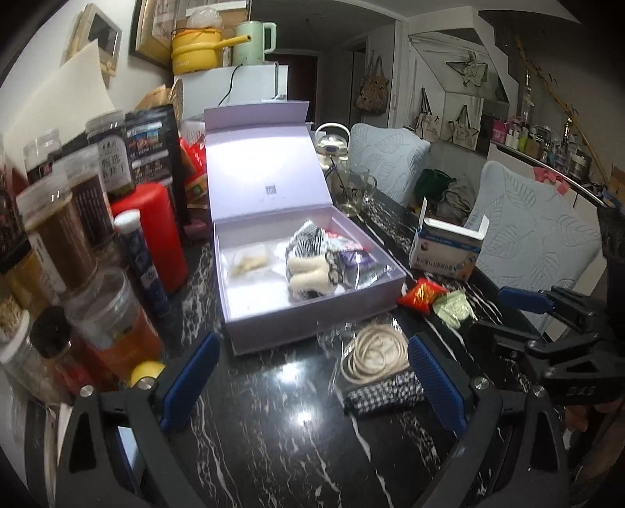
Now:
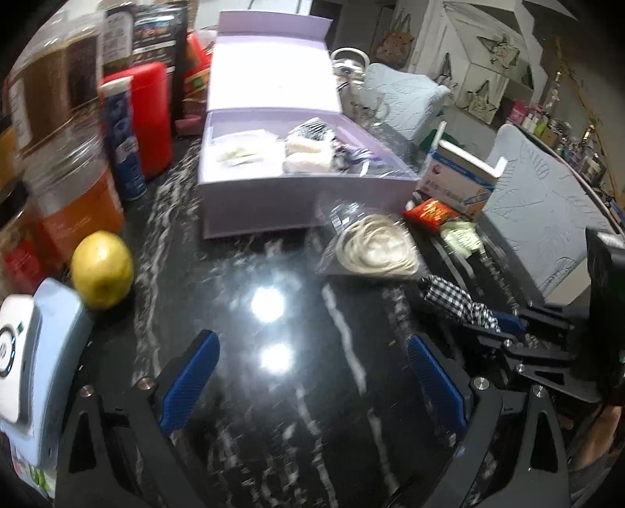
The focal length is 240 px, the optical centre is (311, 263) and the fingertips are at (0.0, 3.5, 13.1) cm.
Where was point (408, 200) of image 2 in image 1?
[401, 285]
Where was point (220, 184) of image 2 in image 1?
[239, 322]
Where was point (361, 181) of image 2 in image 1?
[356, 294]
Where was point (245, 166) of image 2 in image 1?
[255, 275]
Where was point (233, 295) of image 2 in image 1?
[265, 401]
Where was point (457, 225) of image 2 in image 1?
[447, 298]
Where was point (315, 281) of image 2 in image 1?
[327, 385]
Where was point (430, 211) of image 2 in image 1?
[420, 297]
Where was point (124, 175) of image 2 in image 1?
[152, 298]
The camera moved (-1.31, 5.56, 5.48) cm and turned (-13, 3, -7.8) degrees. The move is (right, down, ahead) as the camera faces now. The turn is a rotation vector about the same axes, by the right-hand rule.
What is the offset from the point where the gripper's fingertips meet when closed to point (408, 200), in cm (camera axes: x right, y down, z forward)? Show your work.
Match in image 1: (401, 285)
Lens distortion: too large to triangulate
Depth ≈ 25.4 cm
Right of the camera ≈ 11.2 cm
Down from the camera ≈ -7.3 cm
Offset = (right, down, depth) − fingertips = (11.2, -7.3, 25.4) − (0.0, 3.5, 13.1) = (11.2, -10.8, 12.3) cm
Between the fingers? no
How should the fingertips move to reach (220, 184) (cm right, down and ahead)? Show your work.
Match in image 1: (239, 322)
Lens distortion: too large to triangulate
Depth ≈ 16.9 cm
Right of the camera ≈ -7.0 cm
Down from the camera ≈ -6.1 cm
Offset = (right, down, depth) − fingertips = (-7.0, -6.1, 16.9) − (0.0, 3.5, 13.1) = (-7.0, -9.6, 3.8) cm
Between the fingers? no
